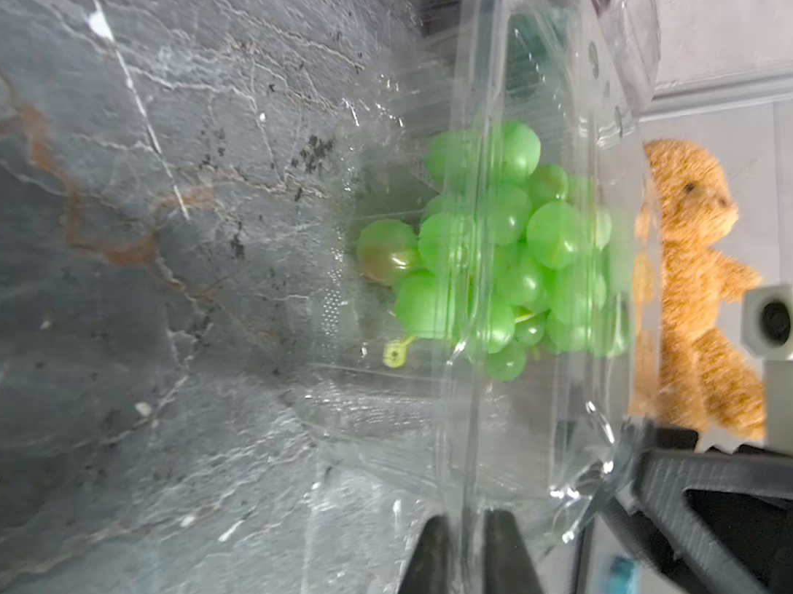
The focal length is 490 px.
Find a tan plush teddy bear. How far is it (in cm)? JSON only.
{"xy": [691, 370], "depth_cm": 46.1}
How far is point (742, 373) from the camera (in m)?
0.497
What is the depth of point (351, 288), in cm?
14.6
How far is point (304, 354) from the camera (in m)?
0.131
